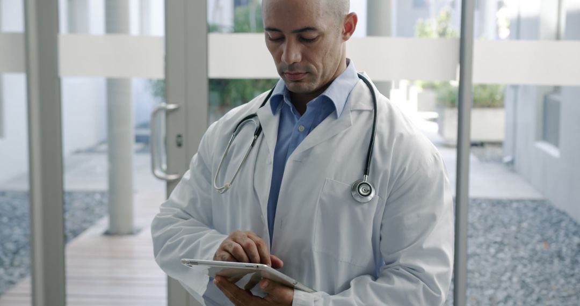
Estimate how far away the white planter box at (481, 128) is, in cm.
222.7
